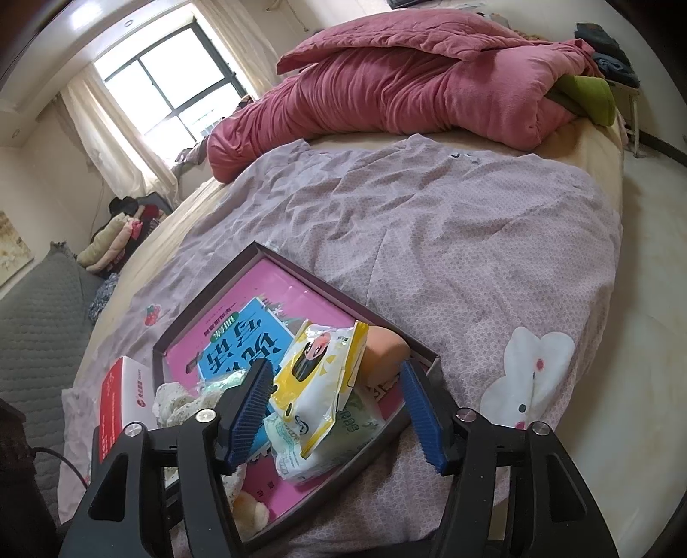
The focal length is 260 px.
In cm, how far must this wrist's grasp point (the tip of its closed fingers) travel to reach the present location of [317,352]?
4.2

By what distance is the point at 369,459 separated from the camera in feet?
0.46

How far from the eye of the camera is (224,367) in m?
0.26

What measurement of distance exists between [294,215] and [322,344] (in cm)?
26.8

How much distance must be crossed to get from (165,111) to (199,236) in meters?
3.28

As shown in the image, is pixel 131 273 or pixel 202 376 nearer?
pixel 202 376

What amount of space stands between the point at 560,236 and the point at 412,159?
231 millimetres

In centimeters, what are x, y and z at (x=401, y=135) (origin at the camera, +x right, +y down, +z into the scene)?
(13.7, -34.7, 49.9)

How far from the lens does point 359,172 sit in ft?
1.18

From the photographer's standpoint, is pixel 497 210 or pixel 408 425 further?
pixel 497 210

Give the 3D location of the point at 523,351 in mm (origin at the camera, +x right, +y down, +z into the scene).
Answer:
(128, 41, 149)

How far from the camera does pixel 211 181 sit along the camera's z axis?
137.3cm

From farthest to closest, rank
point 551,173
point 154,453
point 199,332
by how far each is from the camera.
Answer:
point 199,332, point 551,173, point 154,453

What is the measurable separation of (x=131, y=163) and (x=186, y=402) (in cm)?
288.5

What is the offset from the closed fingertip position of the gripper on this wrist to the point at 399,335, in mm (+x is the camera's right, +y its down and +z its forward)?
(38, -9, 39)

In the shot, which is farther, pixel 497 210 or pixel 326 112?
pixel 326 112

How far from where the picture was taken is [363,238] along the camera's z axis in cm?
28.7

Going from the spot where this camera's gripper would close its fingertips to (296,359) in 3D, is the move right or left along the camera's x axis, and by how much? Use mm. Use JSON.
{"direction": "left", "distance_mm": 35}

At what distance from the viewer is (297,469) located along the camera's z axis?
138mm

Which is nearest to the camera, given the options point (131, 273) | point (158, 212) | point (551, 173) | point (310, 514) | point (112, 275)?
point (310, 514)

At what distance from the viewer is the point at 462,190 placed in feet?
0.86

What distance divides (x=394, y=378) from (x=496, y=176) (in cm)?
24.9

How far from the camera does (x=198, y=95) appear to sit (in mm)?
2404

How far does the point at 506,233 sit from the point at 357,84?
0.47 metres

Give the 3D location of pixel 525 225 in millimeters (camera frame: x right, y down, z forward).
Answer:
(169, -61, 192)

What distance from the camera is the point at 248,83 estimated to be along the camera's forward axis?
213.9 cm

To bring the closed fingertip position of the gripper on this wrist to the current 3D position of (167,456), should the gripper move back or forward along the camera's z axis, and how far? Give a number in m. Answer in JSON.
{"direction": "back", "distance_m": 0.073}
